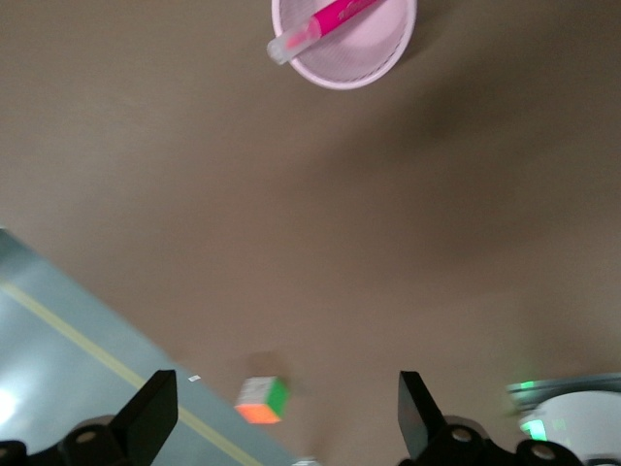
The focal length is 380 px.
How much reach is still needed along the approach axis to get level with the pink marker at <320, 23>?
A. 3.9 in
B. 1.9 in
A.
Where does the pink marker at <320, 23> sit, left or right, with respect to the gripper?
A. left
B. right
B.
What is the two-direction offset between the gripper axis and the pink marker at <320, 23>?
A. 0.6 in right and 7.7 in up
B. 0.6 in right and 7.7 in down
A.
